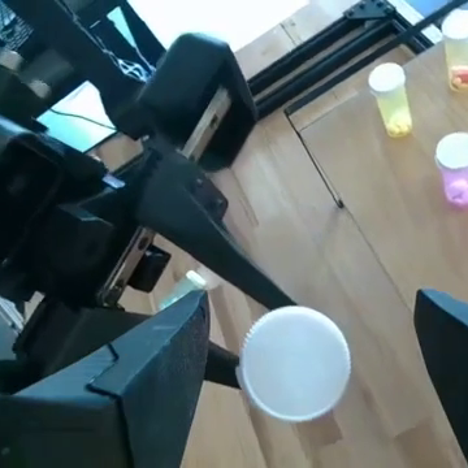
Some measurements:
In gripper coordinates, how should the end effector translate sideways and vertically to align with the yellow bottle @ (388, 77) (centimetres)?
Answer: 7.1 to the right; 5.5 up
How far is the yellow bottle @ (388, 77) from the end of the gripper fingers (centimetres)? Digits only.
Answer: 26.0
